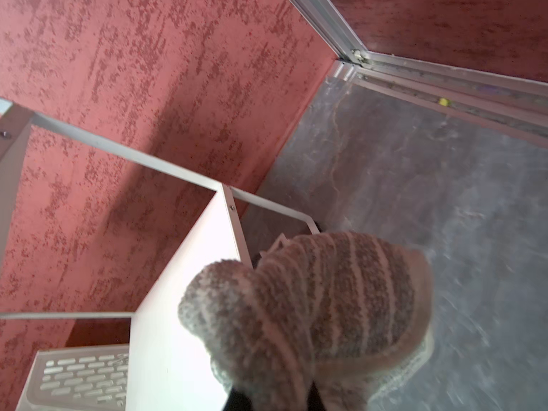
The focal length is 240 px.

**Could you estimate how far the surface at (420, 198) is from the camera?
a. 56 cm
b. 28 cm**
b.

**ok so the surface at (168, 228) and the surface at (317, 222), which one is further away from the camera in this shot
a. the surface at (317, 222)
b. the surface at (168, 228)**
b.

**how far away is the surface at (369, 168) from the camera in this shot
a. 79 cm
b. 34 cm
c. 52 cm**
b.

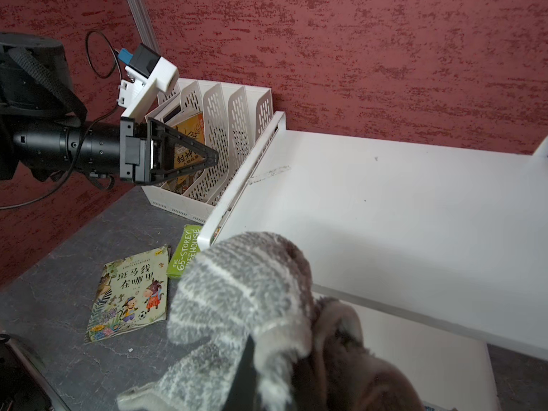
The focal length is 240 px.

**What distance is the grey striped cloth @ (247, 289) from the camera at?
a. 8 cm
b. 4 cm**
a.

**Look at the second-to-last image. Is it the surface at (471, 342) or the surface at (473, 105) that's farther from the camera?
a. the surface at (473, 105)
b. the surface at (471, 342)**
a.

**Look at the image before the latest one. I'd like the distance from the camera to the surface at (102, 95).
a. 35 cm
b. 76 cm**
a.

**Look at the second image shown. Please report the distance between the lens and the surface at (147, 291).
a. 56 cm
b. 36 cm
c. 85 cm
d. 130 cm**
a.

